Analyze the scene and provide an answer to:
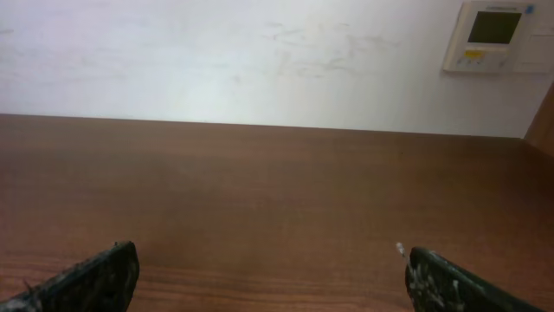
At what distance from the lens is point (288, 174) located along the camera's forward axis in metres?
0.454

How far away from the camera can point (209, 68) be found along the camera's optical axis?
57.6 cm

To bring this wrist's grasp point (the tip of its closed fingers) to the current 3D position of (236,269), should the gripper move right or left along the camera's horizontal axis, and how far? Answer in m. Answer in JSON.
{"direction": "left", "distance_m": 0.039}

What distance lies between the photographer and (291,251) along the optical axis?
0.314 m

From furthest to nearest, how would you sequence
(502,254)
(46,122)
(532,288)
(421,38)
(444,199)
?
(46,122)
(421,38)
(444,199)
(502,254)
(532,288)

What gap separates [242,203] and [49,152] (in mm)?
365

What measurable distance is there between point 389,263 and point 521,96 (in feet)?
1.862

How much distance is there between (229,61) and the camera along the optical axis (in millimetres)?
569

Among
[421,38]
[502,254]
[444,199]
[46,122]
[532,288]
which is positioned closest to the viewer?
[532,288]

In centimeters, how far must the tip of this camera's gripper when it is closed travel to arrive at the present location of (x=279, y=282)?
20.7

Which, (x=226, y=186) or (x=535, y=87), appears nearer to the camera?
(x=226, y=186)

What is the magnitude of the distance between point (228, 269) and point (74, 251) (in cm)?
16.9

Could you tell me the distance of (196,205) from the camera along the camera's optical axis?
1.235 ft

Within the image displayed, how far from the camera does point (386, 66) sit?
1.885ft

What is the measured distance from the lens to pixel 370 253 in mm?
317

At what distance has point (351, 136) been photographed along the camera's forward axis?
59.8 cm

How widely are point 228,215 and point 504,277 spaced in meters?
0.315

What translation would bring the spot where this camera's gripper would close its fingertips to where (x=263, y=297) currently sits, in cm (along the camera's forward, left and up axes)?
(17.0, 1.0, -10.0)

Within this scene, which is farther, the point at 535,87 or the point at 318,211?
the point at 535,87

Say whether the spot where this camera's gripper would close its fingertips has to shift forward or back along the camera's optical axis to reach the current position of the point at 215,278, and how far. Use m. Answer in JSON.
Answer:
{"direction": "forward", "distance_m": 0.185}

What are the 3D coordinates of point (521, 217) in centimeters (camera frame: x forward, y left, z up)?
(38.8, -34.5, -8.7)

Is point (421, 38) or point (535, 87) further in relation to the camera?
point (535, 87)

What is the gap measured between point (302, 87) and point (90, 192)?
0.424 metres

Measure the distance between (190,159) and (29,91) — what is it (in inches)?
16.72

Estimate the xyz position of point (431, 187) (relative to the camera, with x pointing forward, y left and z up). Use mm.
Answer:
(442, -248, -52)

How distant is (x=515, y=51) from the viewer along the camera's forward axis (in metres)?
0.564

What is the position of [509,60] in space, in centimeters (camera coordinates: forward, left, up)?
(57.1, -48.2, 19.4)
